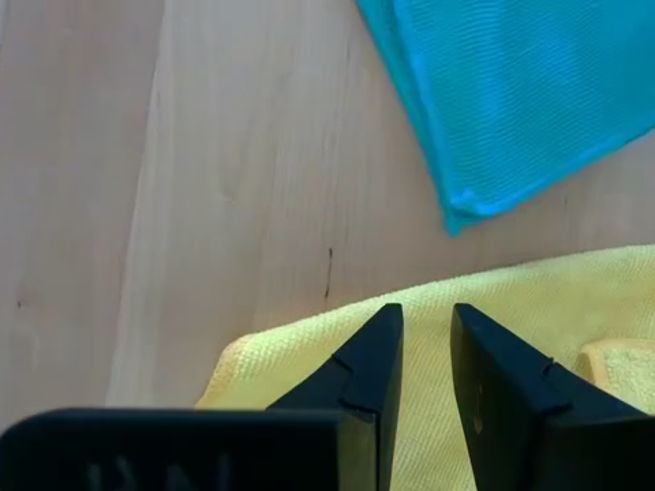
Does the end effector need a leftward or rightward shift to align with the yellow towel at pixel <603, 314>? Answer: Right
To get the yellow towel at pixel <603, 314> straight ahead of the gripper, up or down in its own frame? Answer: Down
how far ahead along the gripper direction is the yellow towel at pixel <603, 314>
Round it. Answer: Roughly 8 centimetres
